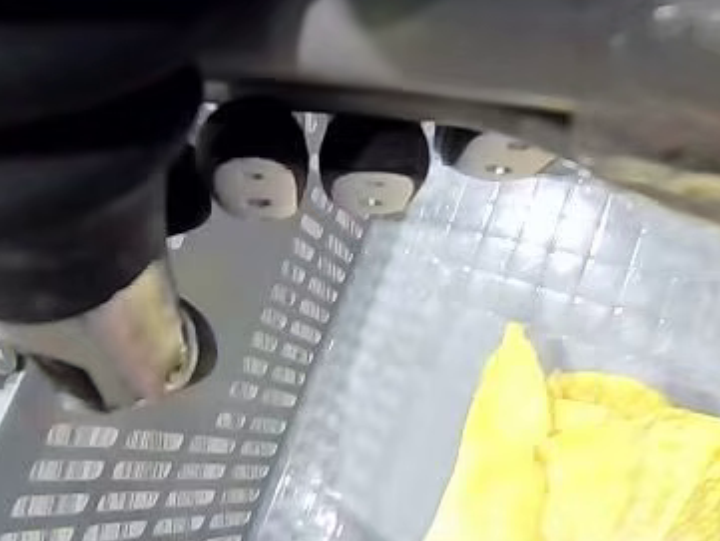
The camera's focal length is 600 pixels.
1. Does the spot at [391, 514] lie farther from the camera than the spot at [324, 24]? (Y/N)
Y
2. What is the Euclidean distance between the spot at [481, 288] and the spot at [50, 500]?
23.4 cm
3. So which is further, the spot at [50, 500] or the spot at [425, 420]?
The spot at [425, 420]
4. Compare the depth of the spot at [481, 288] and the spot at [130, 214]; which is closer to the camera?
The spot at [130, 214]
